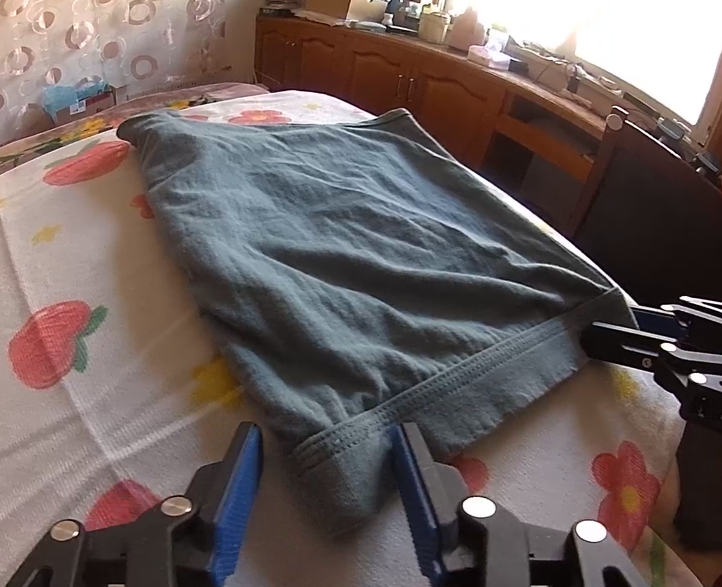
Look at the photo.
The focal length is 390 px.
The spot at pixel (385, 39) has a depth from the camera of 1256 mm.
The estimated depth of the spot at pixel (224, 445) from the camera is 112 mm.
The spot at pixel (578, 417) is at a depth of 146 mm.
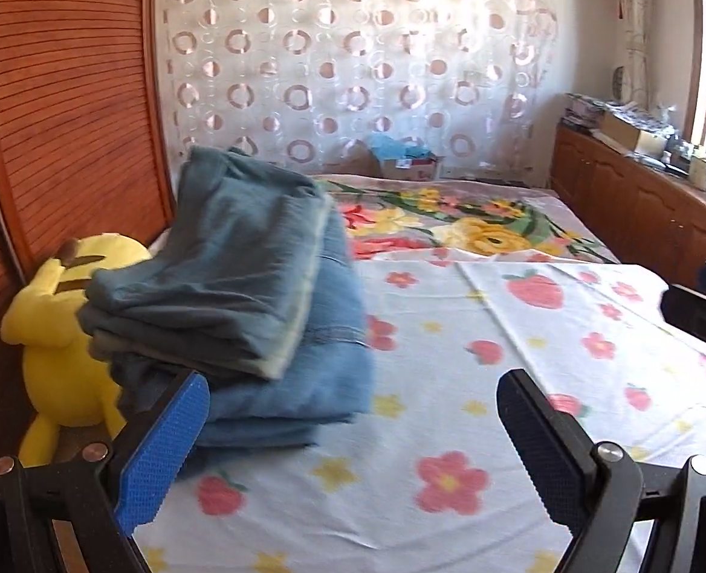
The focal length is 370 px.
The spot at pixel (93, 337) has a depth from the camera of 206 mm.
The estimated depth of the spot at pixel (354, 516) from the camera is 197 mm.
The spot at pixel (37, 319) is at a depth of 360 mm.
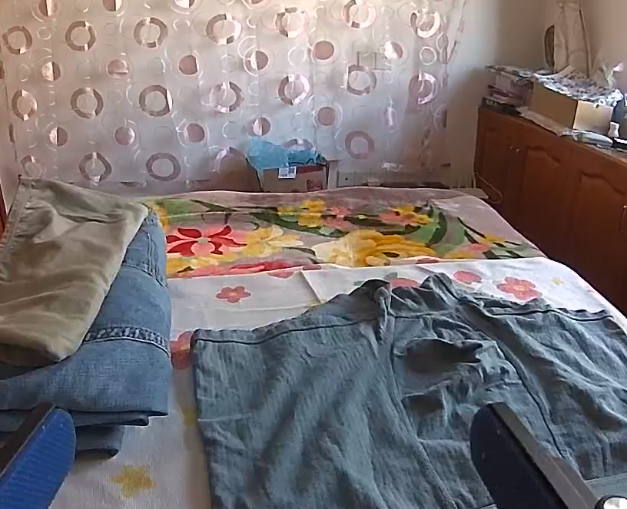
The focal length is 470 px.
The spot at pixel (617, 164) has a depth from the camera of 1379 mm.
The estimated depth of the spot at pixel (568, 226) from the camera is 1658 mm.
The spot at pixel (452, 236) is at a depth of 1293 mm.
